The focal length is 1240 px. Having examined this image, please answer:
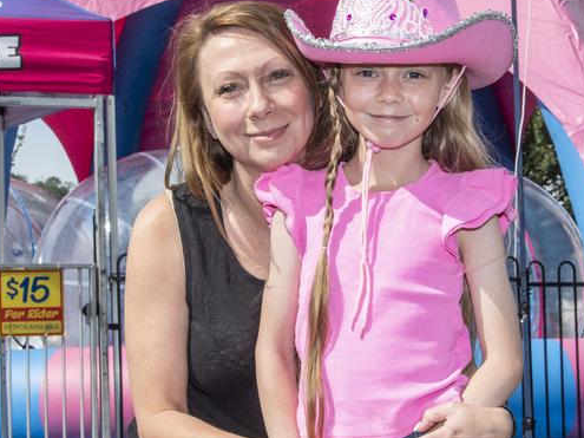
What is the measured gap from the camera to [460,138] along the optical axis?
2.37 meters

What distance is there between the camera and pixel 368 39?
2251mm

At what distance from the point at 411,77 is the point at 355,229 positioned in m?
0.30

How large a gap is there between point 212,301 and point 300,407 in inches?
11.9

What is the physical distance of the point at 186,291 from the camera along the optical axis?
2.37 m

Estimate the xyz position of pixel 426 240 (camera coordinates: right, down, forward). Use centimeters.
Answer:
(24, 4, 218)

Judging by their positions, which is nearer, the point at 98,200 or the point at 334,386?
the point at 334,386

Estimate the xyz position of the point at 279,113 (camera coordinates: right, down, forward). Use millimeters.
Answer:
(-25, -204, 2410)

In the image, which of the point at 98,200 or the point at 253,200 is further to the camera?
the point at 98,200

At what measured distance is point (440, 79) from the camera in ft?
7.58

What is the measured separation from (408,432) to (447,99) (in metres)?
0.62

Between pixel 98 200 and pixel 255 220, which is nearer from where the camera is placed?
pixel 255 220

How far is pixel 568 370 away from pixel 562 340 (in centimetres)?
23

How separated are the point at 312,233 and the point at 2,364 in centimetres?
646

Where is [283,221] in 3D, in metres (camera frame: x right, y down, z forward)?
(-0.02, 0.00, 2.26)

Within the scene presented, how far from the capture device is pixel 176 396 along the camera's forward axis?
2304mm

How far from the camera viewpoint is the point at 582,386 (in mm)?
9448

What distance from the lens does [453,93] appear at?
7.69ft

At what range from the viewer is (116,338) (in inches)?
350

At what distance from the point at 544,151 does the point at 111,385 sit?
22.6 metres

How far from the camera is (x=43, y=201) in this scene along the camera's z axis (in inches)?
790
